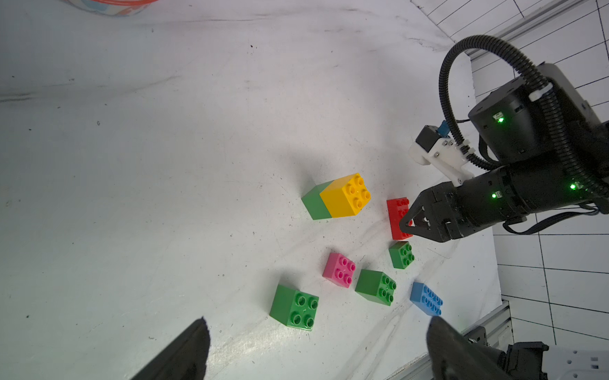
Q1. Camera-to-spot at pixel (335, 328) range?
A) 0.14 metres B) 1.25 metres C) 0.61 metres D) 0.30 metres
A1. D)

Q2. I'd like the distance from the camera to the spot at pixel (178, 264).
A) 0.12 metres B) 0.21 metres
A2. B)

Q3. Work out how far the spot at pixel (212, 108) is from the camera's viewpoint.
A) 0.37 metres B) 0.84 metres C) 0.56 metres D) 0.25 metres
A3. D)

